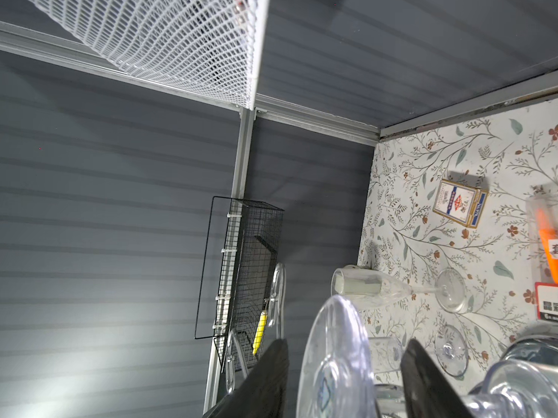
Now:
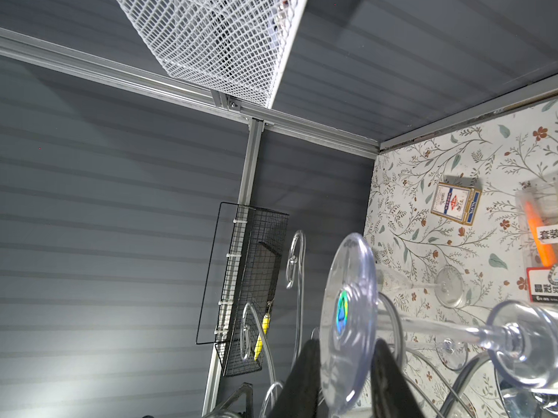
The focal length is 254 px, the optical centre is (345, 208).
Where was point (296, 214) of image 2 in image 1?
[292, 206]
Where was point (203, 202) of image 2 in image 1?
[195, 196]
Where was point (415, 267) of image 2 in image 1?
[415, 265]
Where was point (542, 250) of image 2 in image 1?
[553, 265]
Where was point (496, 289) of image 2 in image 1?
[501, 299]
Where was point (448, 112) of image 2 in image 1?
[453, 100]
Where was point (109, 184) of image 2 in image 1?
[94, 180]
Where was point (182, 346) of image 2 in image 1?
[181, 340]
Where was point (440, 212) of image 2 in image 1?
[443, 212]
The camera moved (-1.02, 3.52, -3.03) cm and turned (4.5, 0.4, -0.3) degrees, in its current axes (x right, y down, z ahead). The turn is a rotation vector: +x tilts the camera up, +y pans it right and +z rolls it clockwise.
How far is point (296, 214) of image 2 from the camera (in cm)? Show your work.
Match in image 1: (292, 206)
Lens distortion: small
Without the rotation = (292, 206) rotated by (-4.5, -0.4, 0.3) degrees = (290, 226)
Parallax in y = 226 − 214 = 12 px
Pixels from centre = 226 − 208 = 18 px
Depth = (focal length × move down − pixels from centre × move ahead) / parallax = (254 × 3.52 − 18 × (-3.03)) / 12 = (894.08 − (-54.54)) / 12 = 948.62 / 12 = 79.1 cm
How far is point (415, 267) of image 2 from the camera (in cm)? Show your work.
Match in image 1: (415, 265)
Lens distortion: small
Without the rotation = (415, 265) rotated by (-4.5, -0.4, 0.3) degrees = (414, 287)
Parallax in y = 287 − 267 = 20 px
Pixels from centre = 287 − 208 = 79 px
Depth = (focal length × move down − pixels from centre × move ahead) / parallax = (254 × 3.52 − 79 × (-3.03)) / 20 = (894.08 − (-239.37)) / 20 = 1133.45 / 20 = 56.7 cm
